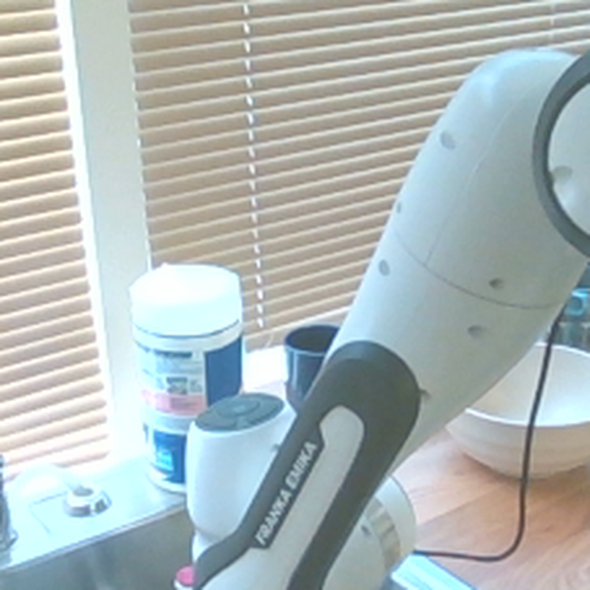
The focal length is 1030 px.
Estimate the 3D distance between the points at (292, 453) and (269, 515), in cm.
4.6
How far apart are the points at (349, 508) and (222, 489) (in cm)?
17.2
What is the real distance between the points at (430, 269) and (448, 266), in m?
0.010
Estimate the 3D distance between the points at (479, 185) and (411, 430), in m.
0.139
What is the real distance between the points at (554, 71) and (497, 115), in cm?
3.4
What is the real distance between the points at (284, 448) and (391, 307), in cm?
10.5
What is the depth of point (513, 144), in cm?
50.0
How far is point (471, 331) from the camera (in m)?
0.549
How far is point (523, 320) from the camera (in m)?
0.550
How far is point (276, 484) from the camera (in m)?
0.608
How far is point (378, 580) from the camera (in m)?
0.698
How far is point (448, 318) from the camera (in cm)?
54.9
